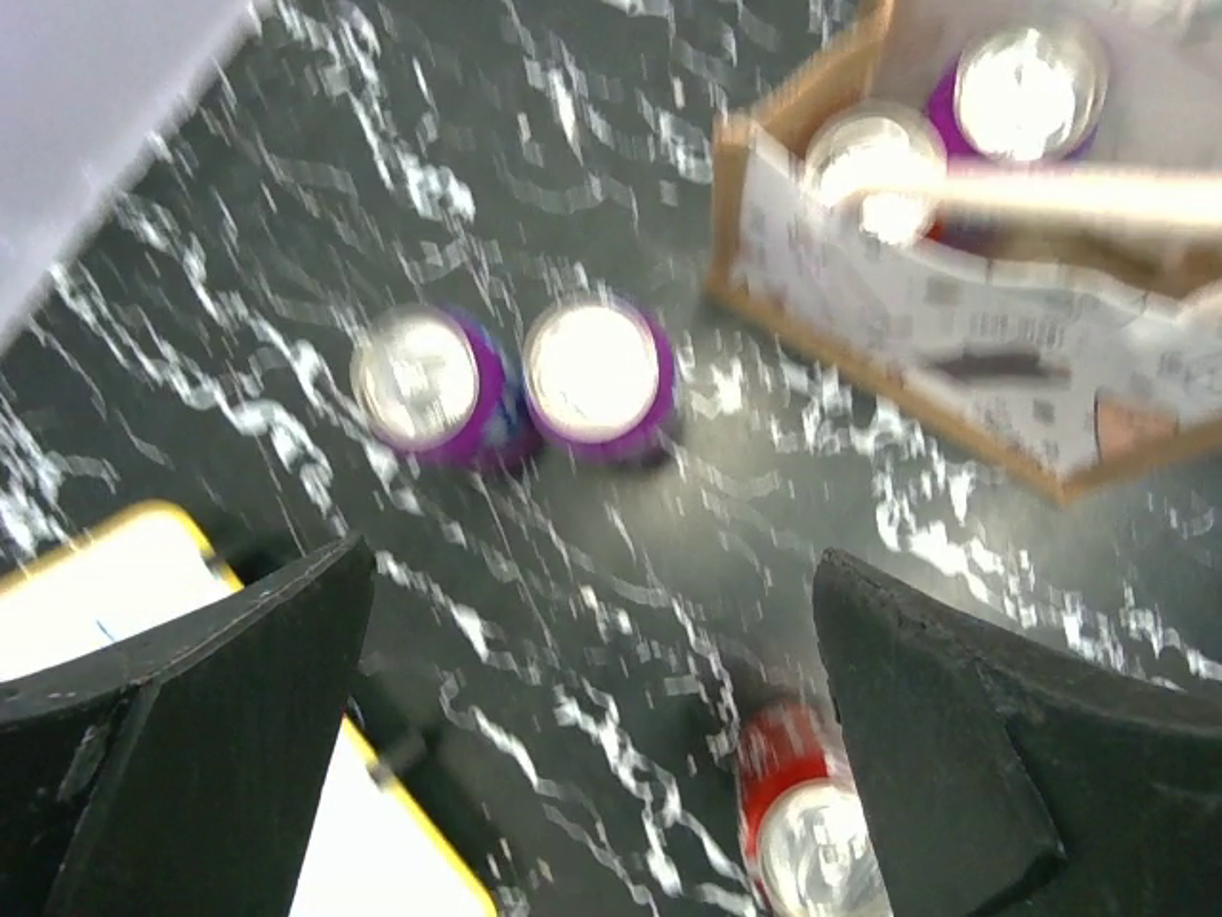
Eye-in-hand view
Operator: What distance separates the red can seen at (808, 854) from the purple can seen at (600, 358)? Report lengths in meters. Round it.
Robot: Approximately 0.20 metres
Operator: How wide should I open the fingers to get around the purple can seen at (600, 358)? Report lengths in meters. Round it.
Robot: Approximately 0.06 metres
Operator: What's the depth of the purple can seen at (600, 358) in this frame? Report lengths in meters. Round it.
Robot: Approximately 0.30 metres
